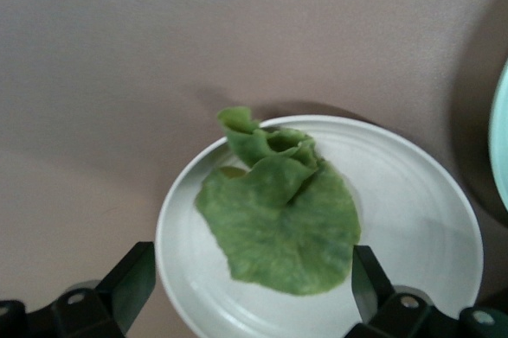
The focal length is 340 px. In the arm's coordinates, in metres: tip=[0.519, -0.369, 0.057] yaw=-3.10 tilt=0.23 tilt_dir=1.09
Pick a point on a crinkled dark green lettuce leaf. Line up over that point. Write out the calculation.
Crinkled dark green lettuce leaf: at (279, 223)
Spot straight below the gripper: (267, 213)
Error right in the image ≈ 0.008 m
Error up in the image ≈ -0.008 m
Image right, in the arm's axes = (cos(yaw), sin(yaw)) = (cos(-3.10), sin(-3.10)) = (-0.999, -0.042)
Image up, in the arm's axes = (-sin(yaw), cos(yaw)) = (0.042, -0.999)
Move = error right * image right + error up * image up = 0.008 * (-0.999, -0.042) + (-0.008) * (0.042, -0.999) = (-0.008, 0.008) m
Goal = tip + move = (0.519, -0.369) + (-0.008, 0.008) = (0.511, -0.361) m
Distance to move = sqrt((-0.008)^2 + 0.008^2) = 0.011 m
Already lined up (within 0.02 m)? 0.011 < 0.02, so yes
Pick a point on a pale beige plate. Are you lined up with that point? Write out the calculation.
Pale beige plate: at (411, 208)
Spot straight below the gripper: (267, 213)
Error right in the image ≈ 0.088 m
Error up in the image ≈ 0.001 m
Image right, in the arm's axes = (cos(yaw), sin(yaw)) = (cos(-3.10), sin(-3.10)) = (-0.999, -0.042)
Image up, in the arm's axes = (-sin(yaw), cos(yaw)) = (0.042, -0.999)
Move = error right * image right + error up * image up = 0.088 * (-0.999, -0.042) + 0.001 * (0.042, -0.999) = (-0.088, -0.005) m
Goal = tip + move = (0.519, -0.369) + (-0.088, -0.005) = (0.431, -0.374) m
Distance to move = sqrt((-0.088)^2 + (-0.005)^2) = 0.088 m
Lined up (within 0.02 m)? 0.088 >= 0.02, so no
